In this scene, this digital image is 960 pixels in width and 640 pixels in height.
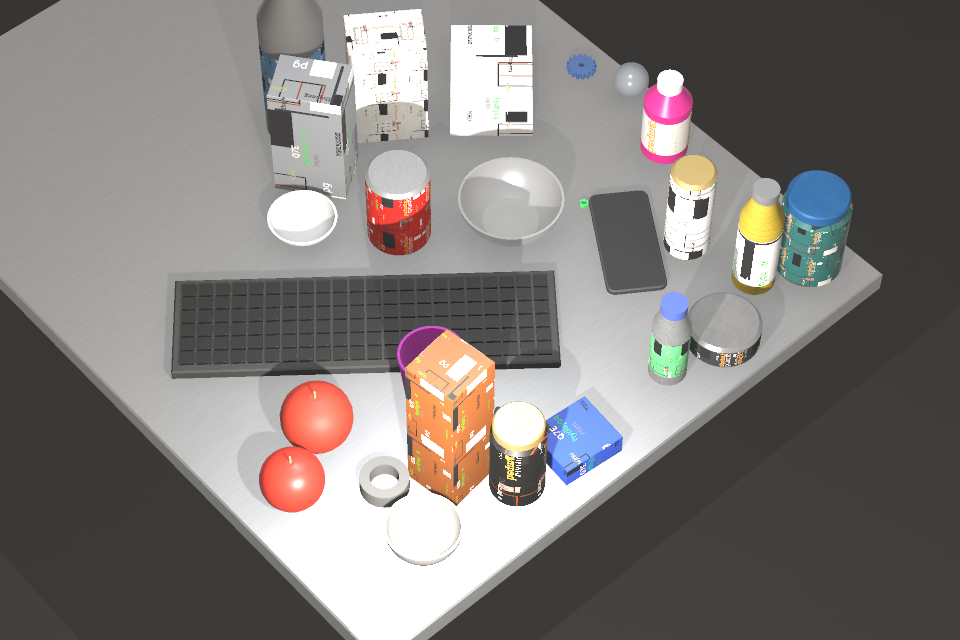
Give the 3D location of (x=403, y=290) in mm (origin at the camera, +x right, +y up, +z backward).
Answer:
(-87, 34, -2842)

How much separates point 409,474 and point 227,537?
105.6cm

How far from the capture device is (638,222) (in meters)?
2.91

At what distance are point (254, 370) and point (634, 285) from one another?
44.5 cm

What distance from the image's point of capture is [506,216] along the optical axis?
292.2 cm

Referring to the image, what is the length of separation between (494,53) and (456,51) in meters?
0.05

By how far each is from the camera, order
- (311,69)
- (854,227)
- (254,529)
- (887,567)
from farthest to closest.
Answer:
(854,227)
(887,567)
(311,69)
(254,529)

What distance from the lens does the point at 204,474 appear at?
2710mm

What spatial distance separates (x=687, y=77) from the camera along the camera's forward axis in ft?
13.98

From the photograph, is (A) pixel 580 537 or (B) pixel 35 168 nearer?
(B) pixel 35 168

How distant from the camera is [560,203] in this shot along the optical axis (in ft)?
9.48

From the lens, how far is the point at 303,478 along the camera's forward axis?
263.6cm

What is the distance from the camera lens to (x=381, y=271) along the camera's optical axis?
9.441ft

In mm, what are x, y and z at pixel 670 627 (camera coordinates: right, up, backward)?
(276, -446, -3619)

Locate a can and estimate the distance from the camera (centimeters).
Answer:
(690, 207), 280.8 centimeters

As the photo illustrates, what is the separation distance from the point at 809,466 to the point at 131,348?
133.6cm

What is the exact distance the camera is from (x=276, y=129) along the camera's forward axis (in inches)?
112.74

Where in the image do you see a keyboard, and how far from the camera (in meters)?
(358, 322), 2.813 meters

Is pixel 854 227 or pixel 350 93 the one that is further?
pixel 854 227
